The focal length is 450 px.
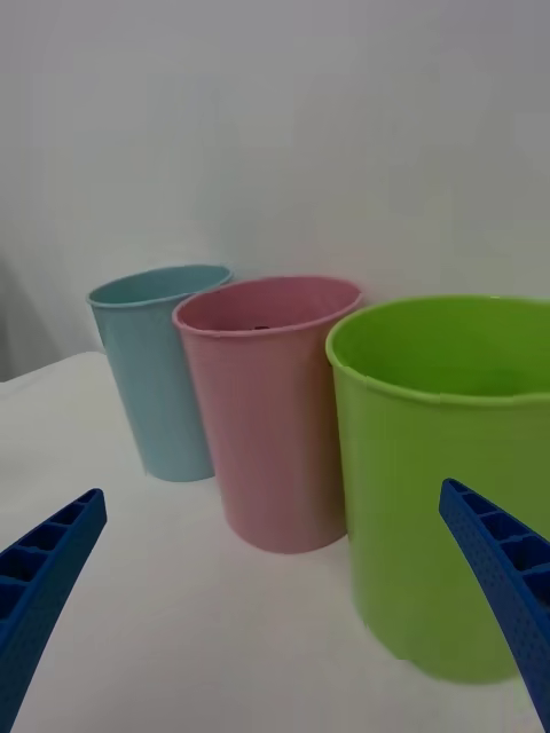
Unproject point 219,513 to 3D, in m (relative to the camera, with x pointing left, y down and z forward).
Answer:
(0.054, 0.152, 0.475)

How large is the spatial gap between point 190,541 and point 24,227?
33.92 inches

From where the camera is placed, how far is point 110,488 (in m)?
0.537

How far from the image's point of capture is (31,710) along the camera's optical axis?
0.315m

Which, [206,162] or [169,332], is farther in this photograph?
[206,162]

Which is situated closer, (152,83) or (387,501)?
(387,501)

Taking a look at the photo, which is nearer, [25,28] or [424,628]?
[424,628]

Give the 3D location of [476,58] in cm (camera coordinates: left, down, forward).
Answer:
(-13.8, -20.9, 29.8)

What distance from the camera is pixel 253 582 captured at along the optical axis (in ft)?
1.281

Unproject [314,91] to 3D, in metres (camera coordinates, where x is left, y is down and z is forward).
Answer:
(-0.038, -0.242, 0.387)

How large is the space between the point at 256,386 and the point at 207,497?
21.7cm

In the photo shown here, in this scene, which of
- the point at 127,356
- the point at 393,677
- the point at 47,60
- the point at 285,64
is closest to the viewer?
the point at 393,677

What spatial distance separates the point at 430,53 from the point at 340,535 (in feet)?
1.304

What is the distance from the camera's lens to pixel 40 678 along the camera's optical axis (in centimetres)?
33.5

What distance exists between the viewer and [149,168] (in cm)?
58.8

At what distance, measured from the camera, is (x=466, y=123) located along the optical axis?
316mm

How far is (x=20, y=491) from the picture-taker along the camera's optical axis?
1.806 feet

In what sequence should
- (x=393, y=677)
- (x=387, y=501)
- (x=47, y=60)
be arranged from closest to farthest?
1. (x=387, y=501)
2. (x=393, y=677)
3. (x=47, y=60)

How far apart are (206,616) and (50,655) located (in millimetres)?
124

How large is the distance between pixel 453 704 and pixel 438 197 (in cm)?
35.6

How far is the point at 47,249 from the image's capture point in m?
0.937

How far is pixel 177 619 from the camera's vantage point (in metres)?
0.367

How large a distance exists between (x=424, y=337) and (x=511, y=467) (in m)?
0.148
